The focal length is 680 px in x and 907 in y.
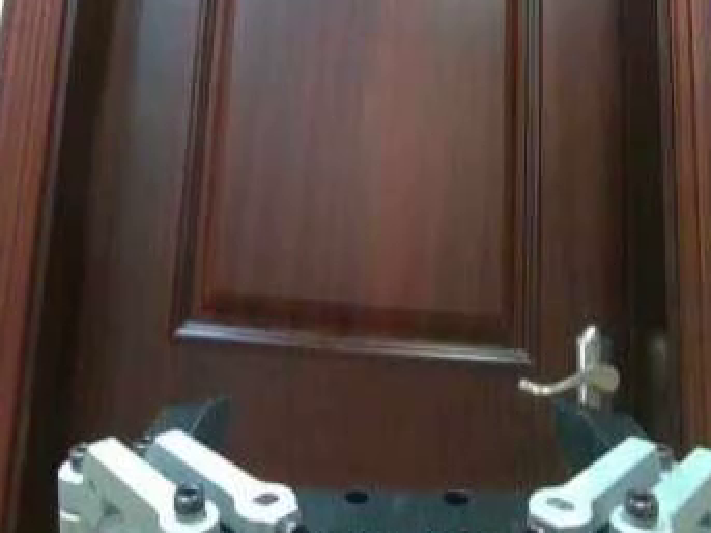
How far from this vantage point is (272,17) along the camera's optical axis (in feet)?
2.801

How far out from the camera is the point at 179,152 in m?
0.828

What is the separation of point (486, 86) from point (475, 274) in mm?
186

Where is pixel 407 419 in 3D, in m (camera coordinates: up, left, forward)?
(-0.135, -0.062, 0.810)

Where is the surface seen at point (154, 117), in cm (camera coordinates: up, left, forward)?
(14.1, 25.1, 83.0)

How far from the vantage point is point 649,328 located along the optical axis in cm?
78.4

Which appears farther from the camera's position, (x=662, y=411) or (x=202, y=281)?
(x=202, y=281)

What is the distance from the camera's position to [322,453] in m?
0.802

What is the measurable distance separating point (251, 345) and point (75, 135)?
0.897 ft

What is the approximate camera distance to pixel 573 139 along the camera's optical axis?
856 millimetres

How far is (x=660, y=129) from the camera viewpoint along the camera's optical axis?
2.565 ft

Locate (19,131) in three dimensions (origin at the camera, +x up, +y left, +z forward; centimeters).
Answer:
(11.0, 36.3, 71.7)

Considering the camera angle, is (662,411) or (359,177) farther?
(359,177)

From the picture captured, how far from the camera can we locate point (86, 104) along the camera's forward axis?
0.787 meters

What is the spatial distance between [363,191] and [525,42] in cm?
26.4

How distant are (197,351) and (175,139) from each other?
19.8cm

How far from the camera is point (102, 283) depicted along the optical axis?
80.6 centimetres

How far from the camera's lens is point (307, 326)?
0.816m

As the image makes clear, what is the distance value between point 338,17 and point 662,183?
0.424 meters

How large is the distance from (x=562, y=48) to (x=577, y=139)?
9.5cm
